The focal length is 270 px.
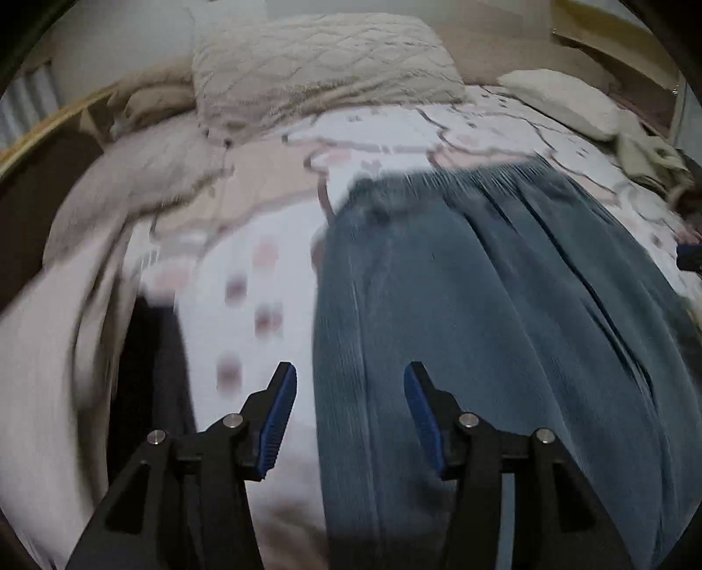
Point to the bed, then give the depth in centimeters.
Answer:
(246, 272), 26.4 centimeters

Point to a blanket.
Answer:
[324, 61]

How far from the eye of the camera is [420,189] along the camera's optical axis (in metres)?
0.267

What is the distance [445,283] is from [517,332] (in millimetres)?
72

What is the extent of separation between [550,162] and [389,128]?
0.305m

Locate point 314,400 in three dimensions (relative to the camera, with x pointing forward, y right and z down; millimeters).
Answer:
(184, -24, 74)

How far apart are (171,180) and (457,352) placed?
464 millimetres

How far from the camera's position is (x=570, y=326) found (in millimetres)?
165

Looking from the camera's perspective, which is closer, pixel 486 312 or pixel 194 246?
pixel 486 312

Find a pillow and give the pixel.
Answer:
(566, 102)

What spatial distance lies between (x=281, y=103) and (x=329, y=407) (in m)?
0.605

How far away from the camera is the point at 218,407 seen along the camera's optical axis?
186 millimetres

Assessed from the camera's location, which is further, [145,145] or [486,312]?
[145,145]

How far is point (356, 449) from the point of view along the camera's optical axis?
155 mm

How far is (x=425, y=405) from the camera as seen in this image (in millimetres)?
81

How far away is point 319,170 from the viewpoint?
0.355 metres

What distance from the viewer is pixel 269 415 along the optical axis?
0.077 metres

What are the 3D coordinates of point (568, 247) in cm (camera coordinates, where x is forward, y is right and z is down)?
(20.9, 23.4, -5.4)

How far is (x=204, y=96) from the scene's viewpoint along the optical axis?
1.467ft

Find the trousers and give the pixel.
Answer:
(504,307)
